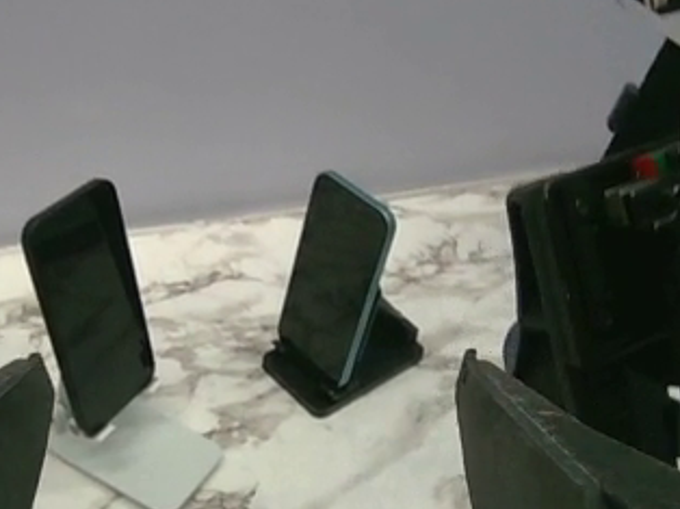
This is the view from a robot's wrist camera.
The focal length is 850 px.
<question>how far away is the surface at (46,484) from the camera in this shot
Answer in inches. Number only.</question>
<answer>20.5</answer>
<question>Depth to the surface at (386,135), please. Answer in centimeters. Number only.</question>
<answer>81.8</answer>
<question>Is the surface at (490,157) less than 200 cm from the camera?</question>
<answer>yes</answer>
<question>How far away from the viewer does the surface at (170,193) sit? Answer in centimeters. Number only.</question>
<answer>75.0</answer>
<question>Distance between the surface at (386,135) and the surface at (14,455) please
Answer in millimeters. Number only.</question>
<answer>708</answer>
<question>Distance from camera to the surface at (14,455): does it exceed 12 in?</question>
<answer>no</answer>
